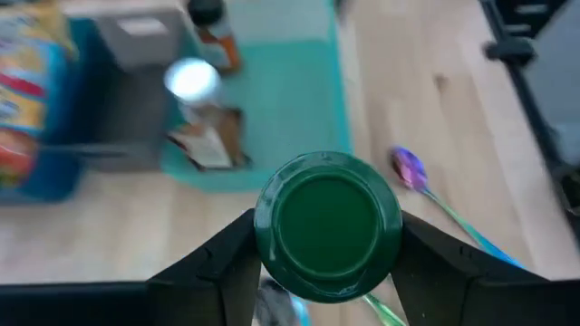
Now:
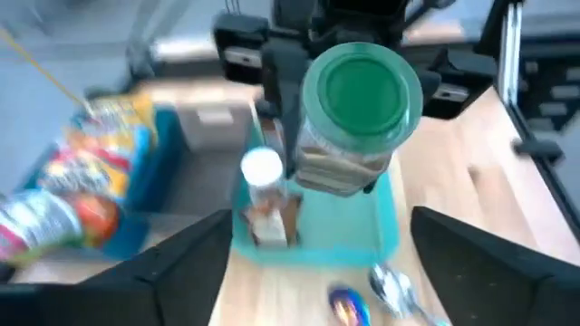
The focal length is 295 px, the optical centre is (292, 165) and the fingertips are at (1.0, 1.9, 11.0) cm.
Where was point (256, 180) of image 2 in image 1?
[186, 95]
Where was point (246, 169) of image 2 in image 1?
[173, 83]
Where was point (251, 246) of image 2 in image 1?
[194, 173]
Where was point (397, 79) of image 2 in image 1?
out of view
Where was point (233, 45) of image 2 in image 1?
out of view
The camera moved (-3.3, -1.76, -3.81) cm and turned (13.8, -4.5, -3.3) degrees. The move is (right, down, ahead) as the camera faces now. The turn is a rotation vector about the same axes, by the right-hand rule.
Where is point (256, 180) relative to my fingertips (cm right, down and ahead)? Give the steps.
Same point in image 1: (186, 95)
Lens distortion: small
Without the rotation = (186, 95) rotated by (-13.8, 4.5, 3.3) degrees = (216, 163)
Parallax in x = 216 - 256 = -40 px
Pixels from centre = 216 - 292 = -76 px
Depth = (focal length * move right - pixels from centre * move ahead) / parallax = (295 * (-3.3) - (-76) * (-3.81)) / (-40) = (-973.5 - 289.56) / (-40) = -1263.06 / (-40) = 31.6 cm
Right of the camera = (x - centre x) * depth / focal length = (256 - 292) * 31.6 / 295 = -3.9 cm
Down from the camera = (y - centre y) * depth / focal length = (180 - 165) * 31.6 / 295 = 1.6 cm
From the fingertips = (right, down, depth) - fingertips = (-3.9, 1.6, 31.6) - (1.0, 1.9, 11.0) = (-4.9, -0.3, 20.6) cm
Between the fingers? no
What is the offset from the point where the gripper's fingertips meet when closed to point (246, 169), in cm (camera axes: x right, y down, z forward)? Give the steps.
Same point in image 1: (173, 83)
Lens distortion: small
Without the rotation = (173, 83) rotated by (-13.8, 4.5, 3.3) degrees = (206, 152)
Parallax in x = 206 - 246 = -40 px
Pixels from centre = 206 - 292 = -86 px
Depth = (focal length * move right - pixels from centre * move ahead) / parallax = (295 * (-3.3) - (-86) * (-3.81)) / (-40) = (-973.5 - 327.66) / (-40) = -1301.16 / (-40) = 32.5 cm
Right of the camera = (x - centre x) * depth / focal length = (246 - 292) * 32.5 / 295 = -5.1 cm
Down from the camera = (y - centre y) * depth / focal length = (169 - 165) * 32.5 / 295 = 0.4 cm
From the fingertips = (right, down, depth) - fingertips = (-5.1, 0.4, 32.5) - (1.0, 1.9, 11.0) = (-6.1, -1.5, 21.5) cm
Between the fingers? no
